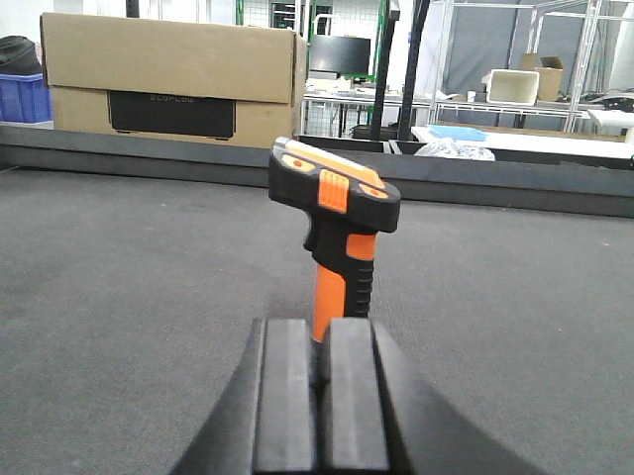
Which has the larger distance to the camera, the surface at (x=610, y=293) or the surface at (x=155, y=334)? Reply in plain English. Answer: The surface at (x=610, y=293) is further.
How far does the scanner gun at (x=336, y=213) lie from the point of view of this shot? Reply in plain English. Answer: The scanner gun at (x=336, y=213) sits about 33.6 cm away.
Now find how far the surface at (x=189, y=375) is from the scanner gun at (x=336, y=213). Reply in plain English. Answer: The distance is about 17.3 cm.
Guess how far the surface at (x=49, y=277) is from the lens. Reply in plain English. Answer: I'd estimate 52.1 cm.
